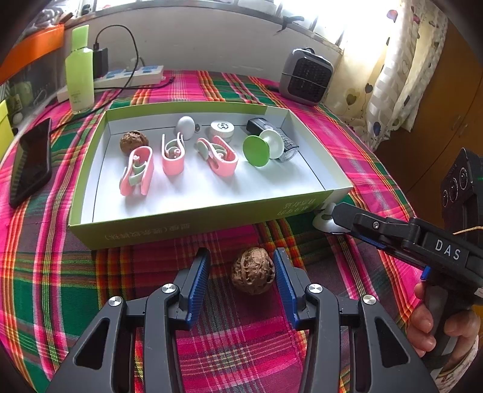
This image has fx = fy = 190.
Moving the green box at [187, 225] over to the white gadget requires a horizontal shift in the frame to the right.
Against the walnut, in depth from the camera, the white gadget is farther.
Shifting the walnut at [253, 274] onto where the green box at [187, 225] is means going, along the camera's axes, 42 mm left, 28 mm up and 12 mm forward.
